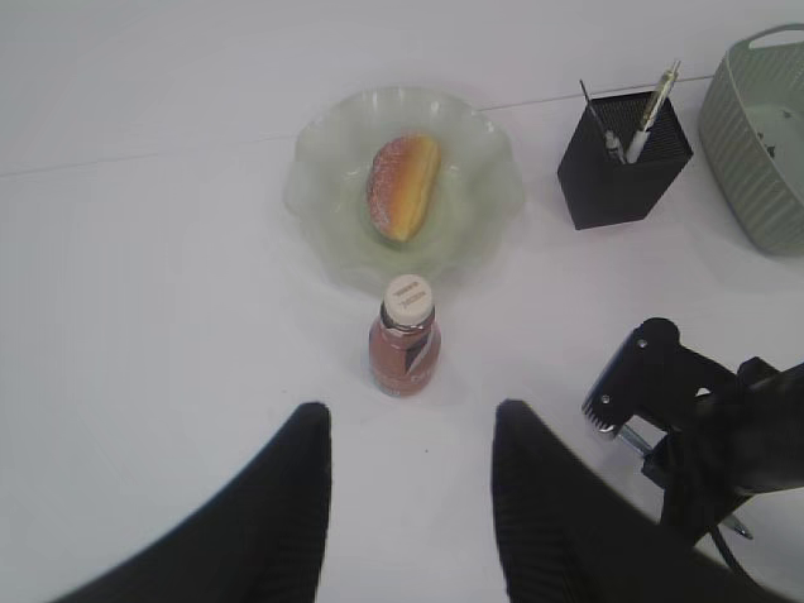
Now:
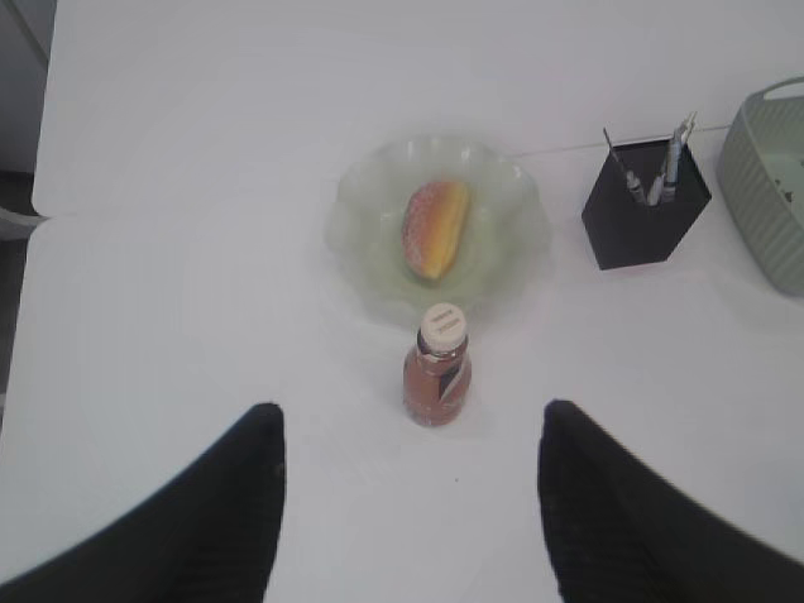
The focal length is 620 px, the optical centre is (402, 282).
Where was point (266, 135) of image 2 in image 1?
[220, 86]
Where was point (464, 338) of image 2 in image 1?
[431, 310]
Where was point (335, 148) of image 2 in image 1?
[295, 100]
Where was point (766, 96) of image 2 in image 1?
[752, 45]
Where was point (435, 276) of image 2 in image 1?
[403, 238]
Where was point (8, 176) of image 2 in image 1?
out of view
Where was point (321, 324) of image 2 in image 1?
[283, 291]
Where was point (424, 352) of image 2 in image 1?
[388, 326]
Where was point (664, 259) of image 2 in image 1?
[642, 218]
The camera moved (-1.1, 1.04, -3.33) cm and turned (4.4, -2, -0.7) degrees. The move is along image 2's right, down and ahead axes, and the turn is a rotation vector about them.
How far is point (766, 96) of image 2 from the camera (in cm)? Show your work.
In image 1: (752, 45)
Lens distortion: small
Without the rotation = (752, 45) rotated by (-4.4, 2, 0.7) degrees = (774, 98)
Disparity in x = 774 - 766 = 8 px, too small to triangulate
Depth by eye ≈ 66.4 cm
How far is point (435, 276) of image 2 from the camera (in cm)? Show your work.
In image 1: (403, 238)
Lens distortion: small
Without the rotation = (403, 238) rotated by (-4.4, 2, 0.7) degrees = (425, 286)
Disparity in x = 425 - 435 = -10 px
Pixels from centre = 425 - 402 = 23 px
Depth = (focal length · move right - pixels from centre · move ahead) / disparity = (620 · (-1.1) - 23 · (-3.33)) / (-10) = (-682 - (-76.59)) / (-10) = -605.41 / (-10) = 60.5 cm
